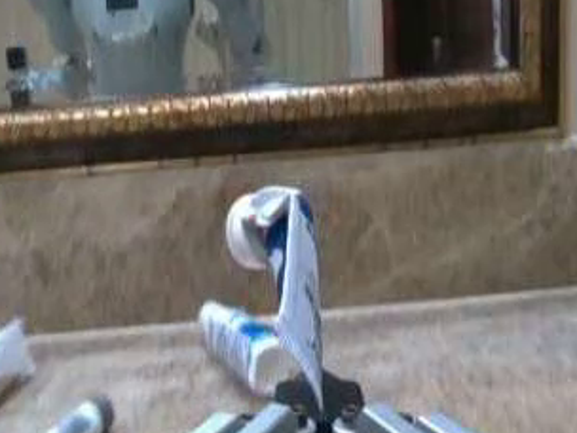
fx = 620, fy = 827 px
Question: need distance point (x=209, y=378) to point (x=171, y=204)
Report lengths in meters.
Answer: 0.16 metres

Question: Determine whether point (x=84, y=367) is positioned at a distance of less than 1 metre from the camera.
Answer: yes

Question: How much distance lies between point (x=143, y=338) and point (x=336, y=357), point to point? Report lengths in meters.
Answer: 0.20 metres

